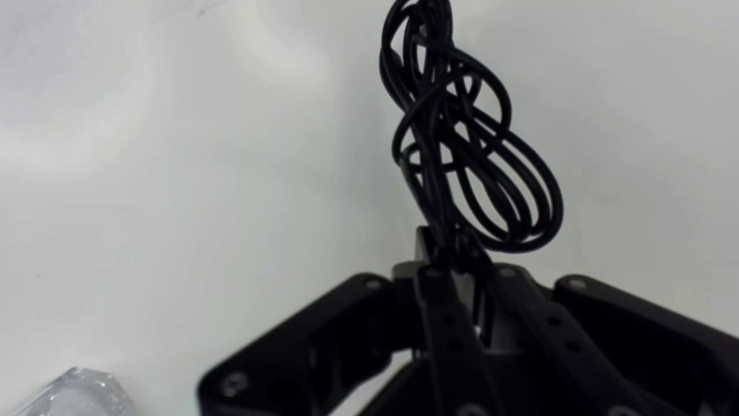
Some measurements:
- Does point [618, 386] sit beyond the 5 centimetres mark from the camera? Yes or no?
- yes
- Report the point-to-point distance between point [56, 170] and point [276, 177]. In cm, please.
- 14.9 centimetres
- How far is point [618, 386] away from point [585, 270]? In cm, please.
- 26.1 centimetres
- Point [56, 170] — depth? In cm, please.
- 28.8 centimetres
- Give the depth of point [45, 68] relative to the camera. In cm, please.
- 27.4 centimetres
